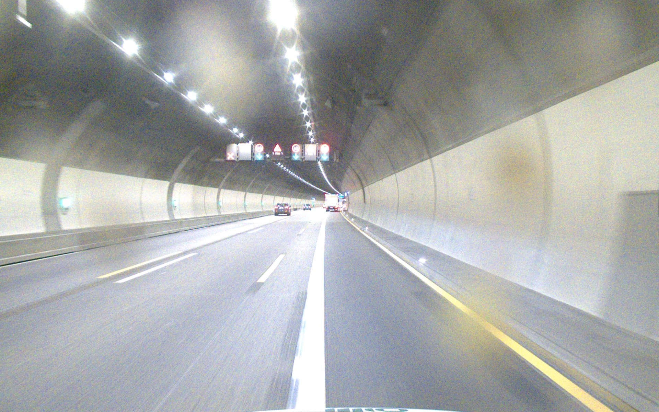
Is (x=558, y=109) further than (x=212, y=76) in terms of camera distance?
No

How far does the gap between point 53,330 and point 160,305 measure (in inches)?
73.5

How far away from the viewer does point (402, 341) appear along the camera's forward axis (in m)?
6.21

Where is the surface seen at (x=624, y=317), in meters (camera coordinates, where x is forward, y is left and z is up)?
(6.66, -3.47, -1.32)

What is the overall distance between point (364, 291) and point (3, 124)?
17504 mm

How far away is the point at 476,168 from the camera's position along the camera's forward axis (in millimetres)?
14241

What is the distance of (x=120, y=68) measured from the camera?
24.1 metres

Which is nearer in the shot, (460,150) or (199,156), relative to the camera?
(460,150)

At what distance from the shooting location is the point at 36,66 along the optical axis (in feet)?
64.7

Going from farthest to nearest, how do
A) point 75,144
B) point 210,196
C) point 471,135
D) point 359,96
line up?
point 210,196 → point 75,144 → point 359,96 → point 471,135

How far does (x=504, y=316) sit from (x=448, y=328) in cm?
89

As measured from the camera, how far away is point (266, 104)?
39.1 metres

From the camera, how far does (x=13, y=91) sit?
1996 cm

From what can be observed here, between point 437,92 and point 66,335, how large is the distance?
11.5m

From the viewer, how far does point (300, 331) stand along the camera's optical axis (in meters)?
6.70

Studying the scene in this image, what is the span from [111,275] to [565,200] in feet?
28.4

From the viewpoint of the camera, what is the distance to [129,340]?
6046 mm

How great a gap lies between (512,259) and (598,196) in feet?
10.4

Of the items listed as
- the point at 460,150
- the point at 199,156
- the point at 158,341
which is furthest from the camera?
the point at 199,156

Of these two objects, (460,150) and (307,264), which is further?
(460,150)

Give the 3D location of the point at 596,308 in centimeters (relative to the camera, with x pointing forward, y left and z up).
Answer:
(733, -345, -133)

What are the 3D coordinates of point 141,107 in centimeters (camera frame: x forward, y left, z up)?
(3004, 1048, 491)

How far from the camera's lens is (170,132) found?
1464 inches
